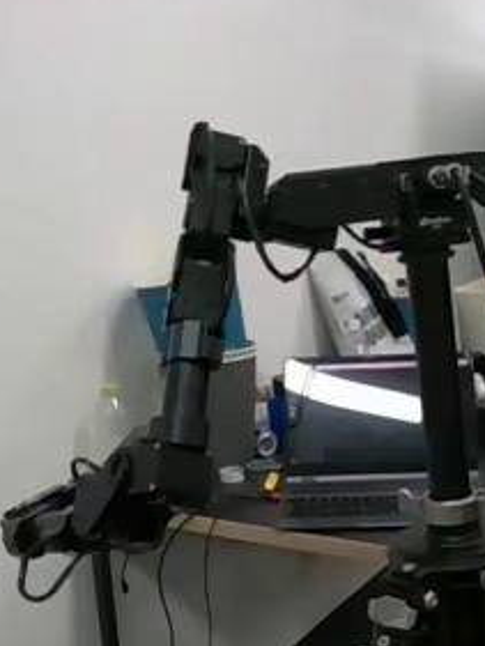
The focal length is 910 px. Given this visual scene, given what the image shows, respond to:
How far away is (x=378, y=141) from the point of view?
2.710 m

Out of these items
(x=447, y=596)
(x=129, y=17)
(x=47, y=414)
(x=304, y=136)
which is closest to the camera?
(x=447, y=596)

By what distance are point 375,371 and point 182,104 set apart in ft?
2.317

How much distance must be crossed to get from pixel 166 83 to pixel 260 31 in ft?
1.311

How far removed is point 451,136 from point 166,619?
201.4cm

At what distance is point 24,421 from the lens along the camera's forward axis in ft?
5.234

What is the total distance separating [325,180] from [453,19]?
2.791 metres

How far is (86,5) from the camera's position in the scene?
173.7cm

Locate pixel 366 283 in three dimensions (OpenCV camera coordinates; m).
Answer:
(0.335, -0.099, 2.451)

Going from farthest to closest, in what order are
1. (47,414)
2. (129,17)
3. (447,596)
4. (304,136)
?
(304,136) → (129,17) → (47,414) → (447,596)

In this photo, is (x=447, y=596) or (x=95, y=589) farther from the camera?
(x=95, y=589)

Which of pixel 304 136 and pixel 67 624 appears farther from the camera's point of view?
pixel 304 136

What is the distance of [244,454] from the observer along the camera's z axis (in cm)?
180.1

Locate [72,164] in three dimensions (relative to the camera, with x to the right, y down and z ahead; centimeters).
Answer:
(-30.0, -27.6, 169.9)

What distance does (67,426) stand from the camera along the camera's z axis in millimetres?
1678

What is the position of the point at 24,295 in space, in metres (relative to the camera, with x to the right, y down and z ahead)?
(-0.369, -0.041, 1.598)

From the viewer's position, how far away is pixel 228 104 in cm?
210.1

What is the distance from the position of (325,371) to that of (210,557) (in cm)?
59.1

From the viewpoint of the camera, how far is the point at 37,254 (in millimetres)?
1631

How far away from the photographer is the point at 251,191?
2.169 ft

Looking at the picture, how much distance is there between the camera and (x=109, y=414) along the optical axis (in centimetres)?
176.4

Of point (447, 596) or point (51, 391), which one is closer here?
point (447, 596)

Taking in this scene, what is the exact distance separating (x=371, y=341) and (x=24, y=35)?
114.5cm
